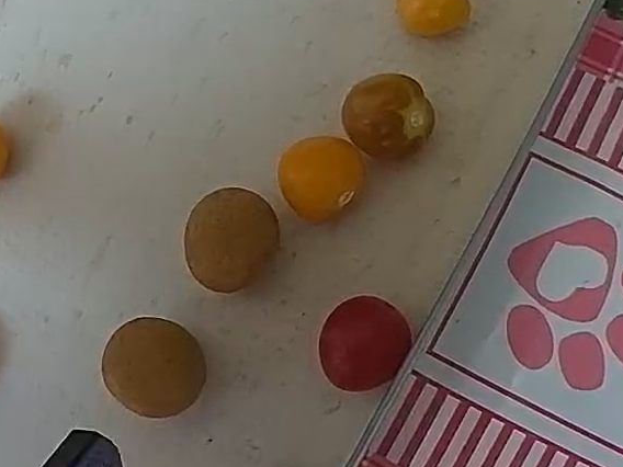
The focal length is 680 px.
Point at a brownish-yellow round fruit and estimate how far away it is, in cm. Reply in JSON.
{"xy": [154, 365], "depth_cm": 15.7}
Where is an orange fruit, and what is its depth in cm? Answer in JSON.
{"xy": [324, 167], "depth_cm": 16.5}
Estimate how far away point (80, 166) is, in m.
0.19
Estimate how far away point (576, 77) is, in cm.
18.6
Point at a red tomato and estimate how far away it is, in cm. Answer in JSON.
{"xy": [366, 340], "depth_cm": 15.8}
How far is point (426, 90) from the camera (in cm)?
18.5
